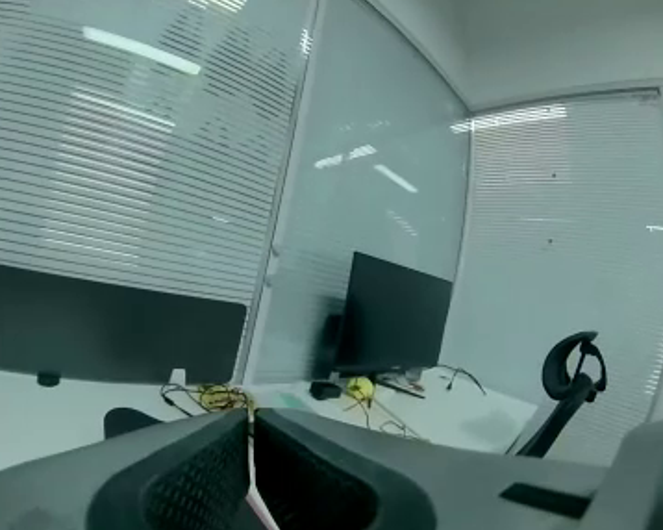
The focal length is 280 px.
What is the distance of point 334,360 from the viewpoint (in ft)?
2.688

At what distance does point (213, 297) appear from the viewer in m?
0.692

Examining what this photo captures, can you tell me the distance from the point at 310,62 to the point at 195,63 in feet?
1.310

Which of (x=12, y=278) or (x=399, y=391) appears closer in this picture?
(x=12, y=278)

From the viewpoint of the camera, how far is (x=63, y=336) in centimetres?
40.0

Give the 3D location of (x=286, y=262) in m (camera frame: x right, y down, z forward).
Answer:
(-0.133, -0.009, 0.832)

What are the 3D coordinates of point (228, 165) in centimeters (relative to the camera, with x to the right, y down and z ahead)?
(-26.2, -27.1, 69.0)

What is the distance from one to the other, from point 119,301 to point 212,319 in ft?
0.764

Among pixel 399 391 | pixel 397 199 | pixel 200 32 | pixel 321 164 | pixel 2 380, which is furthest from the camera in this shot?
pixel 397 199

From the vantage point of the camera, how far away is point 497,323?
1.511 metres

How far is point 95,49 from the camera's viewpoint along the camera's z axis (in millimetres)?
408

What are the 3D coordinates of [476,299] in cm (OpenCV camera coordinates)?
(82.7, 18.5, 159.6)

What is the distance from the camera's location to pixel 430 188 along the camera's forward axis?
4.561 feet

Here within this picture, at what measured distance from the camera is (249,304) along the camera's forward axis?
0.769 m

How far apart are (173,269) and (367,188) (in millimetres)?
752

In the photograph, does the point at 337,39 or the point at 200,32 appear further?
the point at 337,39

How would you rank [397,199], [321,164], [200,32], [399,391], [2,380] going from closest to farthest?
[2,380]
[200,32]
[321,164]
[399,391]
[397,199]

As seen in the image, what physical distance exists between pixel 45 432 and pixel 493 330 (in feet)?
6.043

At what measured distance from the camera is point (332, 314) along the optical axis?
0.993m

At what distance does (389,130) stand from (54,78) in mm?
1151

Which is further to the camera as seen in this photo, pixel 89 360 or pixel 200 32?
pixel 200 32

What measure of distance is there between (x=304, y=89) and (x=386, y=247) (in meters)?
0.659

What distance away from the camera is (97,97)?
435 millimetres
